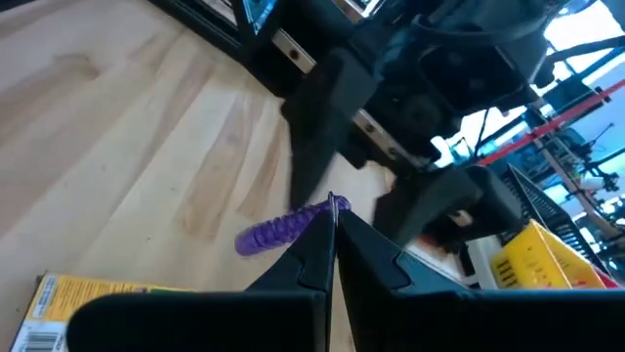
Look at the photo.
sensor-to-spot at 132,154 distance (mm): 301
distance between the spot at 506,257 and the spot at 491,182 (mm): 165
camera-to-spot at 424,177 distance (mm): 183
